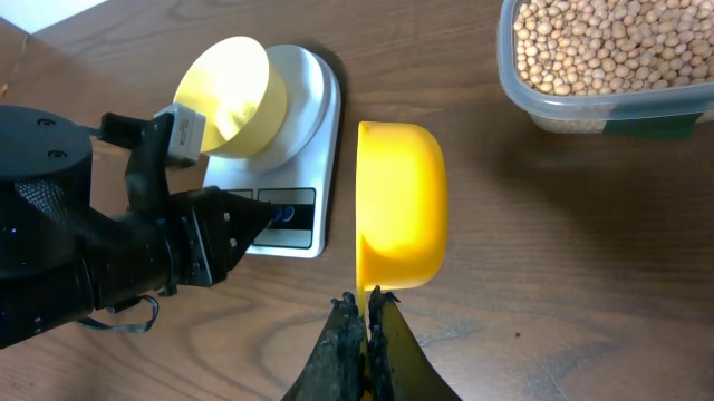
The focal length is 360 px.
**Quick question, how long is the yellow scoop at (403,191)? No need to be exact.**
The estimate for the length of the yellow scoop at (403,191) is 5 cm.

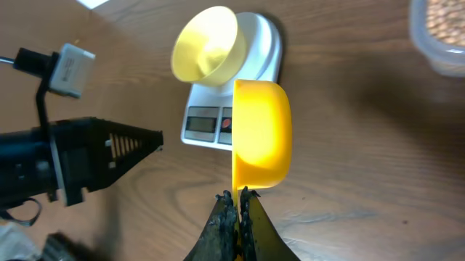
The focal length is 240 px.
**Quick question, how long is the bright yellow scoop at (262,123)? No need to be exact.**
The estimate for the length of the bright yellow scoop at (262,123) is 5 cm.

